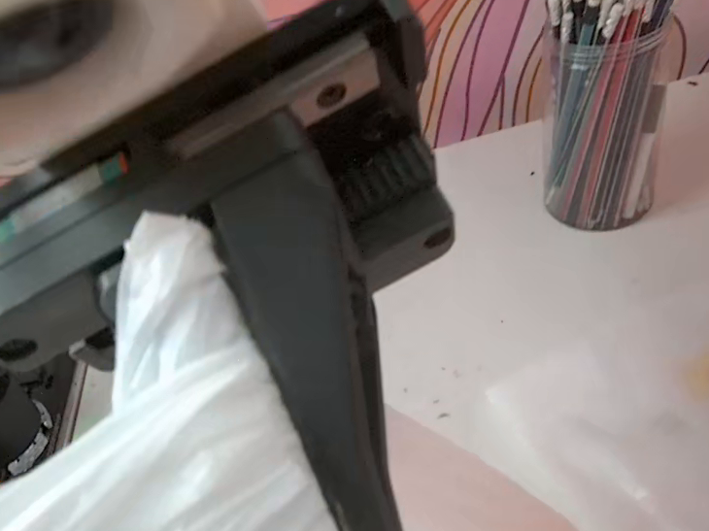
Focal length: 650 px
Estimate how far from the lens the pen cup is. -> The camera is 0.460 m from the pen cup.
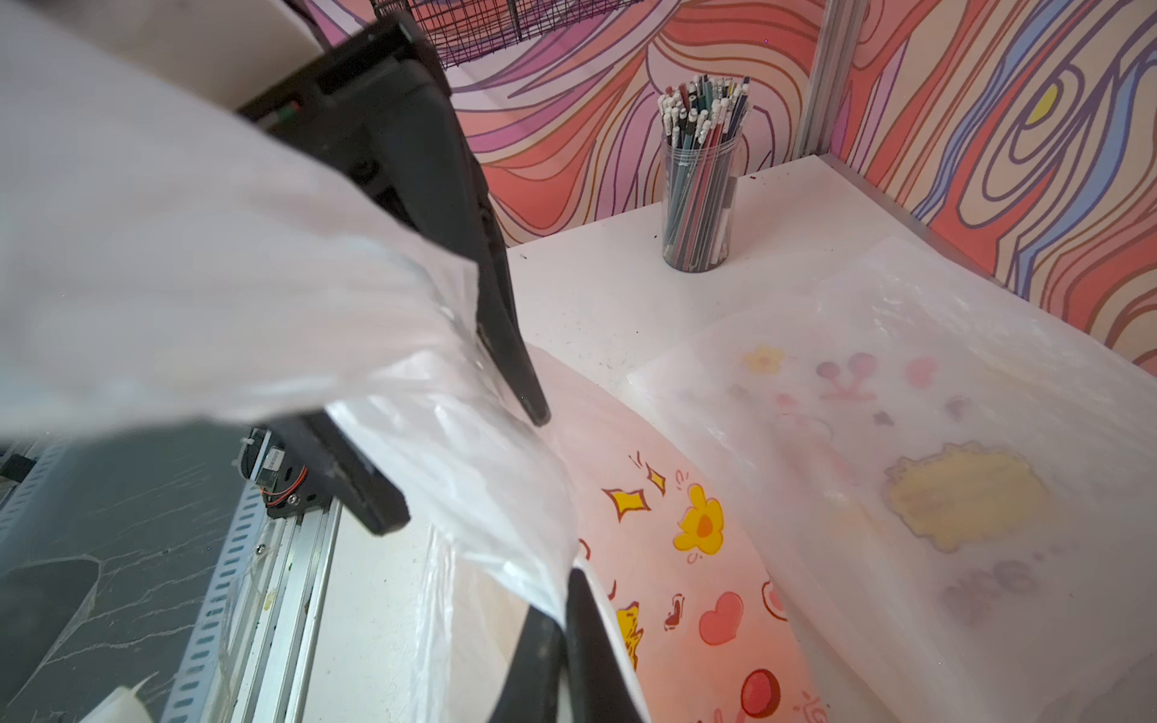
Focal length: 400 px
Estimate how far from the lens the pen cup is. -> The camera is 0.431 m from the pen cup.
